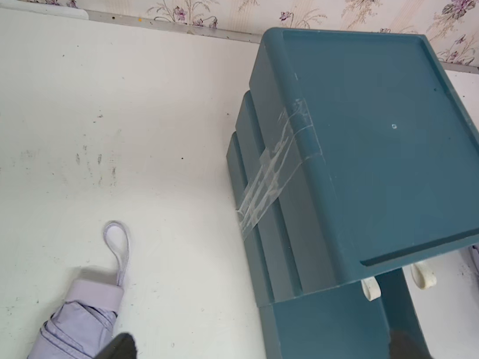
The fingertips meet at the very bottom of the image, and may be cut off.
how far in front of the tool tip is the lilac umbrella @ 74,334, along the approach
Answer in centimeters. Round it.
14 cm

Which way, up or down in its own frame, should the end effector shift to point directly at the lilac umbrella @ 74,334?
down

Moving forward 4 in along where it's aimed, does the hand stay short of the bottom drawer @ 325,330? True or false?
true

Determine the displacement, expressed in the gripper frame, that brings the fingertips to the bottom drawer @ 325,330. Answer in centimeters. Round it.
8 cm right, then 26 cm down, then 20 cm forward

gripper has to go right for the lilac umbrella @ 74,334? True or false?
false

